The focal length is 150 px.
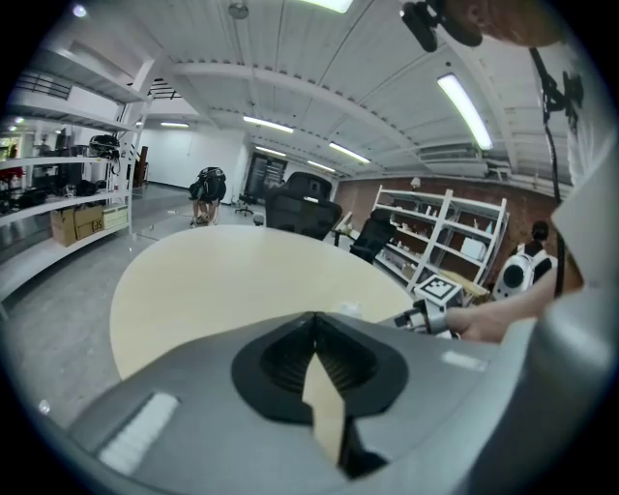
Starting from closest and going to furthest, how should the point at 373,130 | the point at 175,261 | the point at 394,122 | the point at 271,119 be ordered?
the point at 175,261
the point at 394,122
the point at 373,130
the point at 271,119

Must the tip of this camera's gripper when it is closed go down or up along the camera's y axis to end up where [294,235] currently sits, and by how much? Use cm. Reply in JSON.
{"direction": "up", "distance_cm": 10.3}

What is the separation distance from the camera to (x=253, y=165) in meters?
3.98

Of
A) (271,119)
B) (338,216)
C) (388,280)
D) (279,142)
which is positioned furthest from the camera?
(279,142)

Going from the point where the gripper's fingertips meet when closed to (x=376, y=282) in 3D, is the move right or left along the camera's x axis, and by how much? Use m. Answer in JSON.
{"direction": "right", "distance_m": 0.238}

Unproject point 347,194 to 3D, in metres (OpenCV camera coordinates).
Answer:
(1.187, -1.605, 4.508)

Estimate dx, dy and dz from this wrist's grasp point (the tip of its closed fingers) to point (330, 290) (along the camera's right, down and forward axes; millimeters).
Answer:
(45, 74, 278)

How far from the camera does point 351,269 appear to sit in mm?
577

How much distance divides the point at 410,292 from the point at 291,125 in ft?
13.69

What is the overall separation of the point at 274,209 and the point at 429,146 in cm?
281.9

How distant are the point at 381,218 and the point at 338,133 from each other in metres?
2.61

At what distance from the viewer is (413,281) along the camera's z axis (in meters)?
2.01

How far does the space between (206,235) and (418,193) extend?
2986mm

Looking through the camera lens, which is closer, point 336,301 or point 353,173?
point 336,301

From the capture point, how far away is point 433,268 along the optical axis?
1.78 metres

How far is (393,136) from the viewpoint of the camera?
1908 mm

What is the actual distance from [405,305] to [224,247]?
1.976ft

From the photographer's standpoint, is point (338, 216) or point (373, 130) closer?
point (338, 216)

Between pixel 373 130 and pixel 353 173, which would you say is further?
pixel 353 173

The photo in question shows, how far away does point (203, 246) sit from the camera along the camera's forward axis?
387mm

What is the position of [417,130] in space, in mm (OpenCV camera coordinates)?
(1660, -1790, 1620)

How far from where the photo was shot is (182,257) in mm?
297

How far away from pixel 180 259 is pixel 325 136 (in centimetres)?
387.3

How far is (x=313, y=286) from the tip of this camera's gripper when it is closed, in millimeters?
281

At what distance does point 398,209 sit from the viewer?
258.6cm

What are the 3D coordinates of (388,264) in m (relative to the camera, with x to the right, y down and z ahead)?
(1.553, 0.407, 2.717)

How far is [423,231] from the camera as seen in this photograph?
92.70 inches
